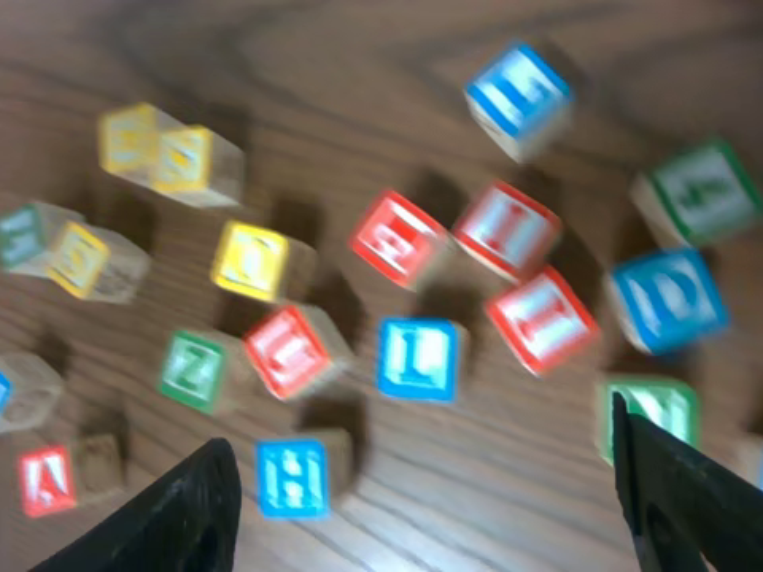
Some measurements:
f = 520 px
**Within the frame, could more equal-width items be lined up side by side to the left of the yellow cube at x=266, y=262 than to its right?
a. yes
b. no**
b

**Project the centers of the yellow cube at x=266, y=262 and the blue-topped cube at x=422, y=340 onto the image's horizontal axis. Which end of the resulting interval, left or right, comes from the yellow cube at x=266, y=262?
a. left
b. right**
a

